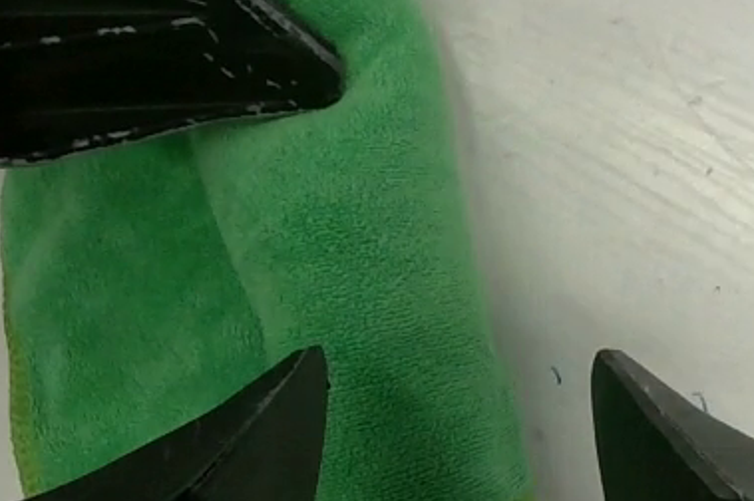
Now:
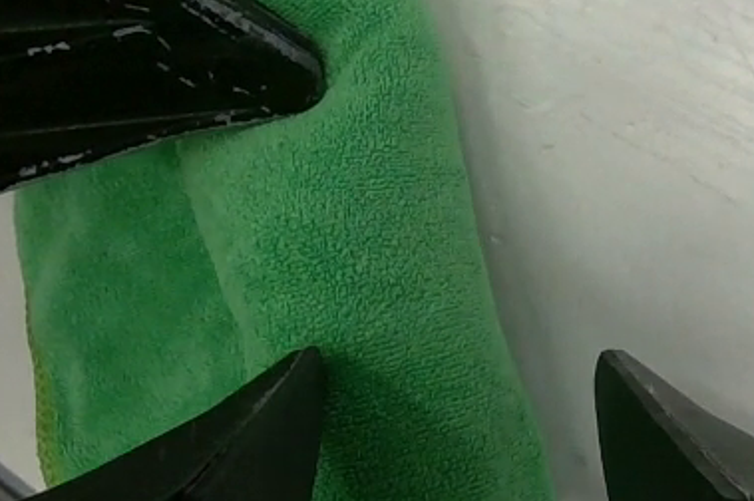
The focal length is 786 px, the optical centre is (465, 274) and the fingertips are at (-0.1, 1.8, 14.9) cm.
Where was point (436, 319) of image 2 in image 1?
[443, 293]
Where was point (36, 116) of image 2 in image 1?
[92, 94]
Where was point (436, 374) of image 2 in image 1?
[442, 342]
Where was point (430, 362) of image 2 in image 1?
[437, 331]
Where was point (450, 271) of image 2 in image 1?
[453, 253]
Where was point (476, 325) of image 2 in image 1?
[473, 301]
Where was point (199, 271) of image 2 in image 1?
[195, 259]
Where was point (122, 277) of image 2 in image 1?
[114, 263]
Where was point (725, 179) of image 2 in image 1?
[659, 184]
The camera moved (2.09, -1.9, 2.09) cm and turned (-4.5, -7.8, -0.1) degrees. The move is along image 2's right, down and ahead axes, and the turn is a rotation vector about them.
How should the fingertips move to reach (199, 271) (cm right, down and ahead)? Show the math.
In image 1: (195, 259)
Lens distortion: small
With the camera's turn undone = (195, 259) rotated by (4.5, 7.8, 0.1) degrees = (309, 198)
Shift in x = 309 − 199 = 110 px
Pixels from centre = 309 − 465 = -156 px
Depth = (focal length × move right − pixels from centre × move ahead) / shift = (786 × 2.09 − (-156) × 2.09) / 110 = (1642.74 − (-326.04)) / 110 = 1968.78 / 110 = 17.9 cm
Right of the camera = (x − centre x) × depth / focal length = (199 − 465) × 17.9 / 786 = -6.1 cm
Down from the camera = (y − centre y) × depth / focal length = (271 − 274) × 17.9 / 786 = -0.1 cm
Offset = (right, down, depth) − fingertips = (-6.1, -0.1, 17.9) − (-0.1, 1.8, 14.9) = (-6.0, -1.9, 3.0) cm
Would closing now pinch that exact spot? no
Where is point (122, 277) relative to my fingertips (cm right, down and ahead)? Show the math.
In image 1: (114, 263)
Lens distortion: small
With the camera's turn undone = (114, 263) rotated by (4.5, 7.8, 0.1) degrees = (235, 203)
Shift in x = 235 − 122 = 113 px
Pixels from centre = 235 − 465 = -230 px
Depth = (focal length × move right − pixels from centre × move ahead) / shift = (786 × 2.09 − (-230) × 2.09) / 113 = (1642.74 − (-480.7)) / 113 = 2123.44 / 113 = 18.8 cm
Right of the camera = (x − centre x) × depth / focal length = (122 − 465) × 18.8 / 786 = -8.2 cm
Down from the camera = (y − centre y) × depth / focal length = (277 − 274) × 18.8 / 786 = 0.1 cm
Offset = (right, down, depth) − fingertips = (-8.2, 0.1, 18.8) − (-0.1, 1.8, 14.9) = (-8.1, -1.7, 3.9) cm
Would closing now pinch that exact spot? no
